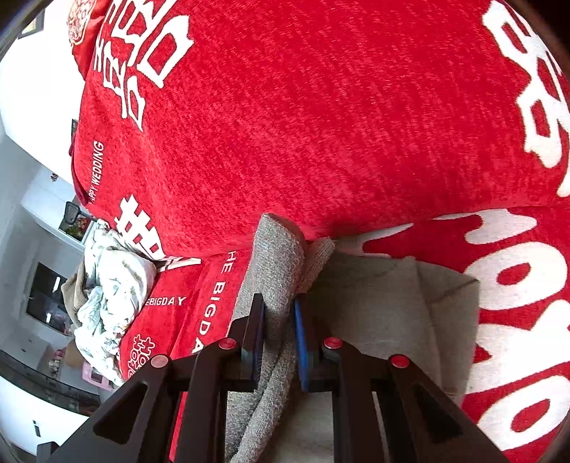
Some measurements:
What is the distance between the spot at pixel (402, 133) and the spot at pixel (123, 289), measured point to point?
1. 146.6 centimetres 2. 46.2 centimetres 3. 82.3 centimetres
3. 82.3 centimetres
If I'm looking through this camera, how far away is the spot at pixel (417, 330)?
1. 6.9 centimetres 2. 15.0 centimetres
2. 15.0 centimetres
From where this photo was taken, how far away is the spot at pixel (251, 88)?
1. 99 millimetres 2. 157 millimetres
2. 157 millimetres
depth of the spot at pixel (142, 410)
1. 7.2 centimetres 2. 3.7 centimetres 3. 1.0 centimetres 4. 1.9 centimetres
2. 3.7 centimetres
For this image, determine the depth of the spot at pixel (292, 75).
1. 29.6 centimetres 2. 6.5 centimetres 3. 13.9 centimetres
3. 13.9 centimetres
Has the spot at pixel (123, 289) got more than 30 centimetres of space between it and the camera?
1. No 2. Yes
2. Yes
